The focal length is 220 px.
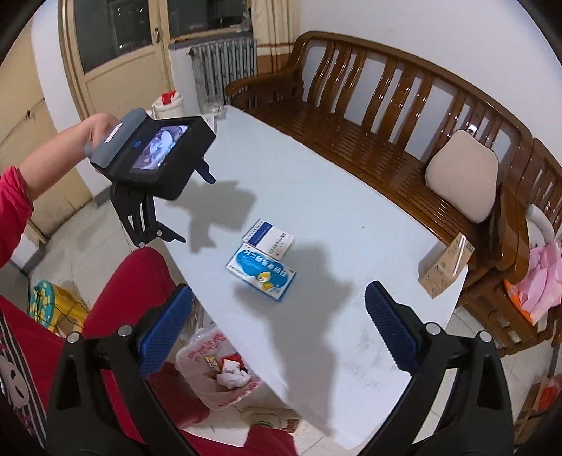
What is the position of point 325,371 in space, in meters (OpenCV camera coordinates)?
(0.069, 0.233, 0.282)

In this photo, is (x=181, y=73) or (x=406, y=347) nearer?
(x=406, y=347)

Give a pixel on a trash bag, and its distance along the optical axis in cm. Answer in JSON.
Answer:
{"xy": [219, 371], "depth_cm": 64.0}

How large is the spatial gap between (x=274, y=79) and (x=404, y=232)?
1330mm

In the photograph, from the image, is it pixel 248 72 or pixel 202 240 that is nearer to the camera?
pixel 202 240

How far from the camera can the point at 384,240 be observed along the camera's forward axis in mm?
437

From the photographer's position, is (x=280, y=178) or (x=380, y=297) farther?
(x=280, y=178)

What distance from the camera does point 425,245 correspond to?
428 mm

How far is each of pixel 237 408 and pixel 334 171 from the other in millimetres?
901

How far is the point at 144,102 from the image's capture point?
111.1 centimetres

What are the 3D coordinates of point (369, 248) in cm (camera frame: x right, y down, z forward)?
(18.3, 4.8, 42.4)

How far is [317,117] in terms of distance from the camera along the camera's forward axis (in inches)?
50.46

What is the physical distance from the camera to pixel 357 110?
4.092ft

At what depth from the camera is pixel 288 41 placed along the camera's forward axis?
1.15 meters

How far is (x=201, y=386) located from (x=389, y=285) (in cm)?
61.1

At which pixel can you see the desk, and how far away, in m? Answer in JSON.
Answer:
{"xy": [316, 182], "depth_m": 0.540}

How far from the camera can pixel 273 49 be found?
1.14 meters

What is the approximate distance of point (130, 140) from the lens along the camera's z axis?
0.17m

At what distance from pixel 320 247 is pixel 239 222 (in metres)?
0.18
